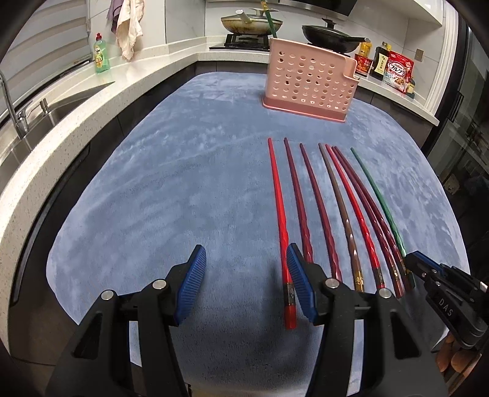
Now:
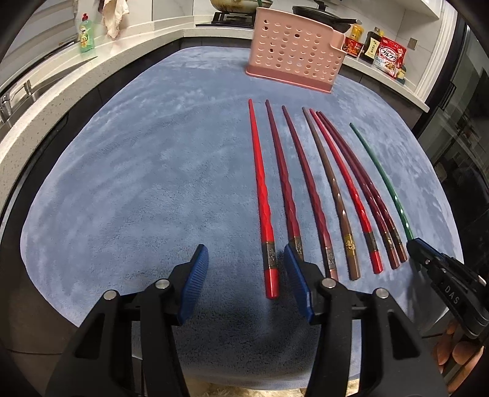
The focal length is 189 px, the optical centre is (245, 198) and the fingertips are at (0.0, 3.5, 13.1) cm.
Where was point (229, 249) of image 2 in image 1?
[256, 289]
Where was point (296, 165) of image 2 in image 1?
[314, 208]
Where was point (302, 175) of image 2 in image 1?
[318, 217]
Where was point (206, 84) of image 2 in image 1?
[226, 119]
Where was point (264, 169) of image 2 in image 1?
[285, 214]
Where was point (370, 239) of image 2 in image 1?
[378, 274]
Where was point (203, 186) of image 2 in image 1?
[231, 232]
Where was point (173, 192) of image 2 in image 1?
[204, 238]
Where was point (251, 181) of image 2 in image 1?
[274, 226]
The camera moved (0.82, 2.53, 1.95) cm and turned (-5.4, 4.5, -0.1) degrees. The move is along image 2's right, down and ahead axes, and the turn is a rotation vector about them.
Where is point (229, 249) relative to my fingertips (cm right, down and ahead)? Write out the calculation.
Same point in image 1: (256, 289)
Lens distortion: too large to triangulate
Depth by eye ≈ 12.7 cm
Right of the camera = (x - centre x) · depth / focal length = (229 - 245) · 12.7 / 189 = -1.1 cm
Down from the camera = (y - centre y) · depth / focal length = (249 - 198) · 12.7 / 189 = 3.4 cm
From the fingertips = (right, down, depth) - fingertips = (-1.1, 3.4, 12.7) - (0.0, 3.5, 13.1) = (-1.1, -0.1, -0.4) cm
Would closing now pinch that exact spot? yes
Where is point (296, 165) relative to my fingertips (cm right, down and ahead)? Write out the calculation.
Same point in image 1: (314, 208)
Lens distortion: too large to triangulate
Depth by eye ≈ 18.2 cm
Right of the camera ≈ 5.2 cm
Down from the camera ≈ -3.3 cm
From the fingertips = (right, down, depth) - fingertips = (5.2, -3.3, 18.2) - (0.0, 3.5, 13.1) = (5.2, -6.8, 5.1) cm
Would closing now pinch that exact spot? no
